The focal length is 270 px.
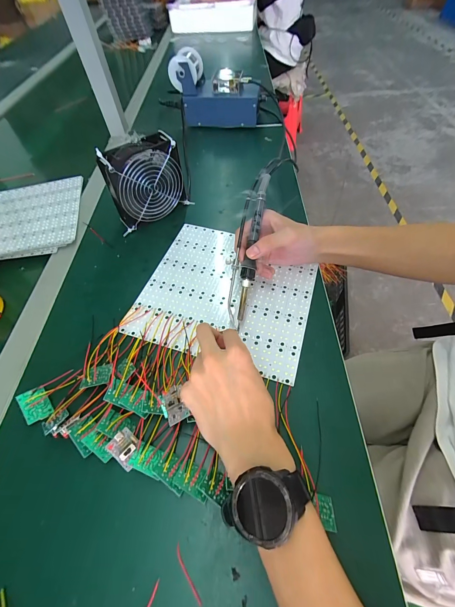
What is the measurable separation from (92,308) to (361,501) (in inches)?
15.50

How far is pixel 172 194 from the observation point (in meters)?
0.475

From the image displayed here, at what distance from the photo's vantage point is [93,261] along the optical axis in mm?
444

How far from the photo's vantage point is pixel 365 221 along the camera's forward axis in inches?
68.65

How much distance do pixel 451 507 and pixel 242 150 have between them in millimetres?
736

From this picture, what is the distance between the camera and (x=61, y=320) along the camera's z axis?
386 mm

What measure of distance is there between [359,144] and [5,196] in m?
2.515

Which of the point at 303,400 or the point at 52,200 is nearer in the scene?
the point at 303,400

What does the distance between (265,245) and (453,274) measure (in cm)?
27.1

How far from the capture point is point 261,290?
40.0 centimetres

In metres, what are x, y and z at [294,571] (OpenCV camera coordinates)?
(0.045, 0.181, 0.185)

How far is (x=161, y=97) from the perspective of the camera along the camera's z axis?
755mm

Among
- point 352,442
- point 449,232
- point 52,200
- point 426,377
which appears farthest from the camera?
point 52,200

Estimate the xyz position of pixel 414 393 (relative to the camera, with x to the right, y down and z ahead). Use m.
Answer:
(0.283, 0.136, 0.413)

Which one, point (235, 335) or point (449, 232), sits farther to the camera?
point (449, 232)

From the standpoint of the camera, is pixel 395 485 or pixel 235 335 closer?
pixel 235 335

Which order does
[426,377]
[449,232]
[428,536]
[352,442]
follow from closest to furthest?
[352,442] → [428,536] → [449,232] → [426,377]

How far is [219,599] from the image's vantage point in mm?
222

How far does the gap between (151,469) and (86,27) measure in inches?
30.38

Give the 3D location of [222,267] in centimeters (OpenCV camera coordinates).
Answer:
(-0.7, -5.6, 42.6)

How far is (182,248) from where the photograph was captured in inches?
17.81

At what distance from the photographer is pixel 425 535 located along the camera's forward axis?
325mm

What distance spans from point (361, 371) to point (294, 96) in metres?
2.112
